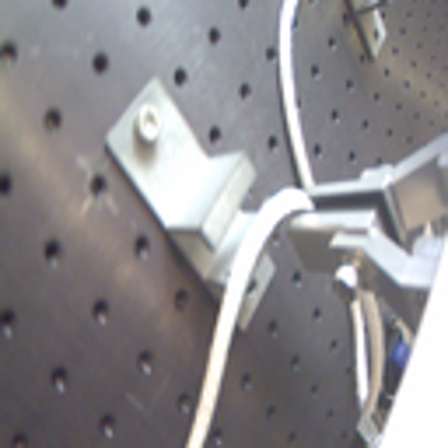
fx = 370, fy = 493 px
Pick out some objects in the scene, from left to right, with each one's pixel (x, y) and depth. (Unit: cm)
1. silver metal bracket: [197, 197], 13.6 cm
2. silver metal bracket: [365, 15], 22.8 cm

